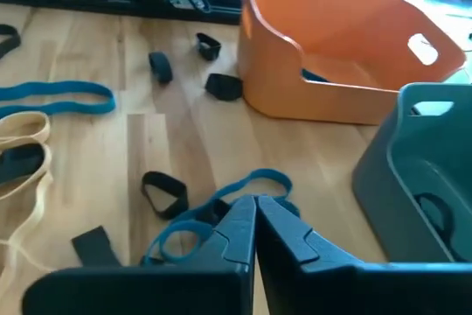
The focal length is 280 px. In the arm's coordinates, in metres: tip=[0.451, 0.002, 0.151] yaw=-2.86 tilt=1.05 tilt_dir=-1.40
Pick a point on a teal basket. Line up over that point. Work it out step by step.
Teal basket: pixel (428, 180)
Where the gripper would land: (205, 301)
Offset right in the image ~ 0.280 m
Offset up in the image ~ 0.152 m
Image right, in the arm's axes = (cos(yaw), sin(yaw)) = (cos(-2.86), sin(-2.86)) = (-0.961, -0.278)
Image up, in the arm's axes = (-sin(yaw), cos(yaw)) = (0.278, -0.961)
Move = offset right * image right + offset up * image up = 0.280 * (-0.961, -0.278) + 0.152 * (0.278, -0.961) = (-0.227, -0.224) m
New position = tip + move = (0.451, 0.002) + (-0.227, -0.224) = (0.224, -0.222) m
Distance to move = sqrt((-0.227)**2 + (-0.224)**2) = 0.319 m
Lined up already (within 0.02 m)? 0.319 >= 0.02, so no
